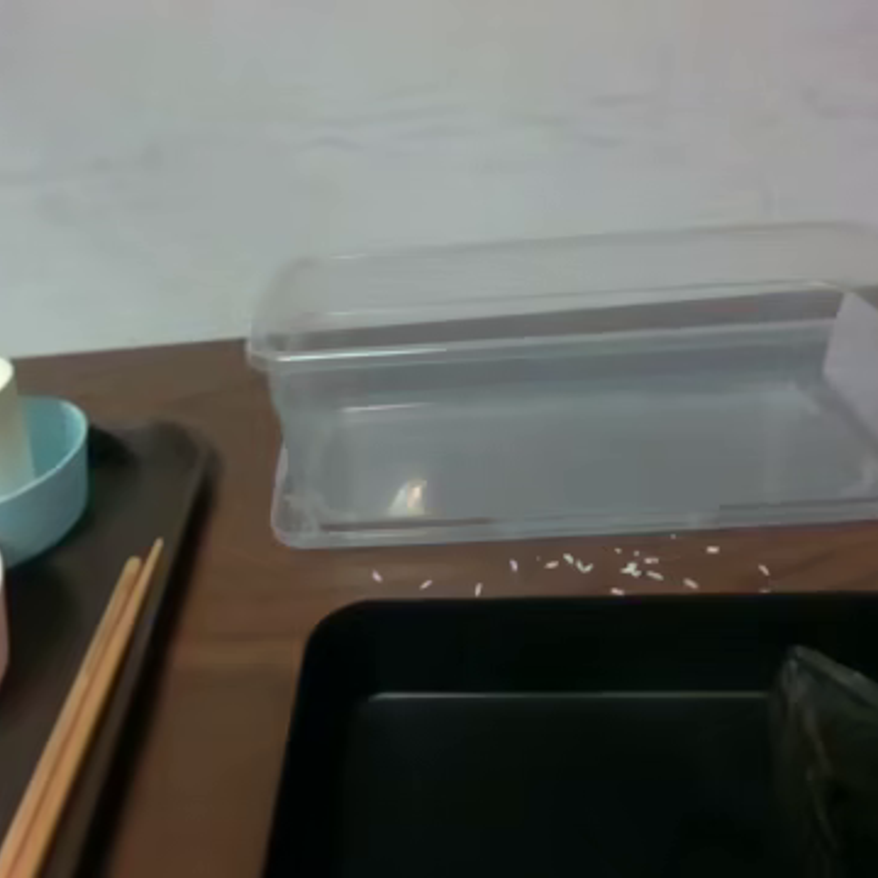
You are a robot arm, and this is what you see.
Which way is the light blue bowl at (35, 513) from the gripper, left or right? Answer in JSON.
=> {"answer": "left"}
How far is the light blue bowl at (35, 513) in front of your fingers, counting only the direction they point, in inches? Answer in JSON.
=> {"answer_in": 10.2}
